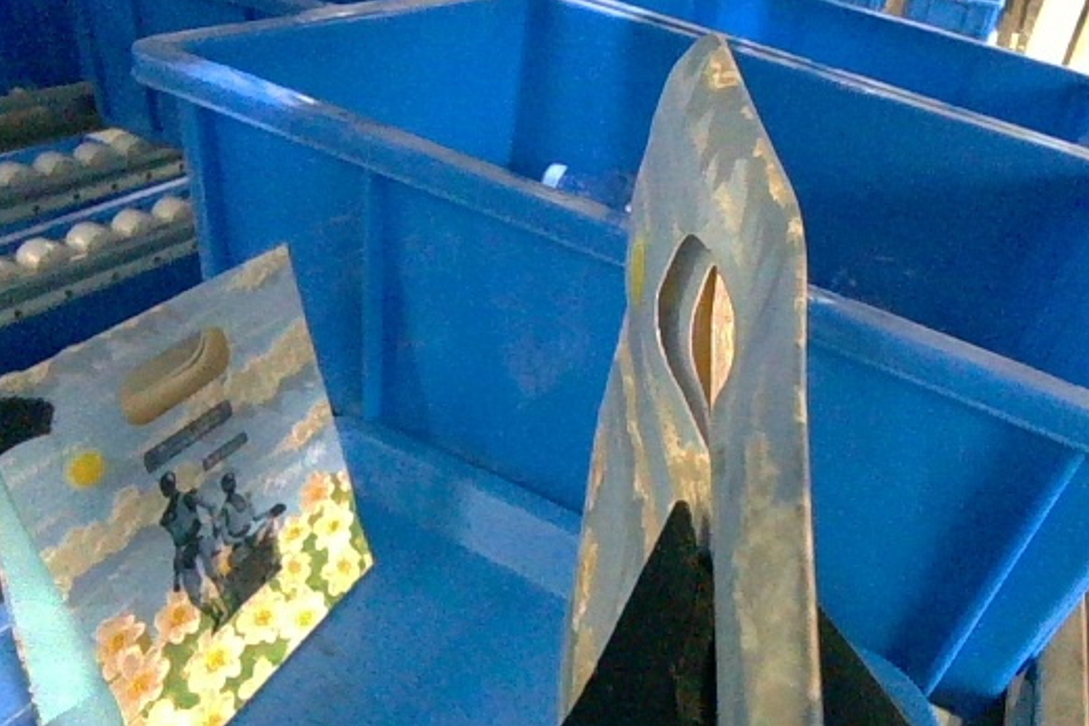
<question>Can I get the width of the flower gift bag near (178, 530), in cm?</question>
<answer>12.9 centimeters</answer>
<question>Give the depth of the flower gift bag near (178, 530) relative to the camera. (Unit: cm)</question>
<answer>28.6 centimeters</answer>
